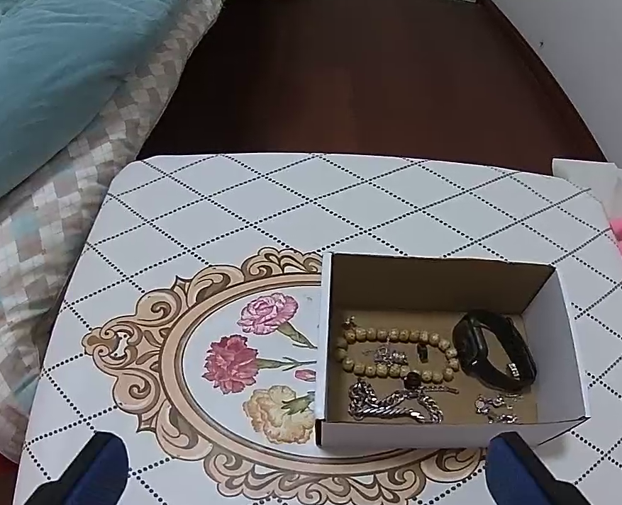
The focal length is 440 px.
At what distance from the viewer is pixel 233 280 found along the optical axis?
36.7 cm

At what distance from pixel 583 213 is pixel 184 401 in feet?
1.455

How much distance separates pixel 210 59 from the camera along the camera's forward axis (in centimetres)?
147.5

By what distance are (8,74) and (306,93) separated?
1042 millimetres

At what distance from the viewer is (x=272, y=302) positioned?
1.162 feet

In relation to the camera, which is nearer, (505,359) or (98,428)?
(98,428)

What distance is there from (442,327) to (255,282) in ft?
0.522

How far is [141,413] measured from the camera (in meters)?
0.296

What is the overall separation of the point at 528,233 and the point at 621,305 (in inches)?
4.77

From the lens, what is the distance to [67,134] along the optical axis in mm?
450

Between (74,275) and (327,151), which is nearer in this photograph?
(74,275)

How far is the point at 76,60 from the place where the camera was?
427 mm

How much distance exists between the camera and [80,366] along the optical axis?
317 millimetres

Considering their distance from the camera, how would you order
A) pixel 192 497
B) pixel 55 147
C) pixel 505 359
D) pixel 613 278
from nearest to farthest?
pixel 192 497, pixel 505 359, pixel 613 278, pixel 55 147

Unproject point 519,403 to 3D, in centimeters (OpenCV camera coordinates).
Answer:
(16.2, 11.2, 29.3)

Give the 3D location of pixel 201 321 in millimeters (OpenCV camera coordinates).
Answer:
(-90, 55, 344)

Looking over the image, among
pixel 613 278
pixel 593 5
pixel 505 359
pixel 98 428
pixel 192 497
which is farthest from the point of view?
pixel 593 5

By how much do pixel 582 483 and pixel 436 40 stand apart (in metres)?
1.725

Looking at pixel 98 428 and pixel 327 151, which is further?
pixel 327 151

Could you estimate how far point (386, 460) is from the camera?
274 mm

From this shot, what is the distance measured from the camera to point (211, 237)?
1.299 ft

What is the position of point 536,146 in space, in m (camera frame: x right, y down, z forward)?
(0.691, -0.344, 1.191)

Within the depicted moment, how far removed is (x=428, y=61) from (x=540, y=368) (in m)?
1.443
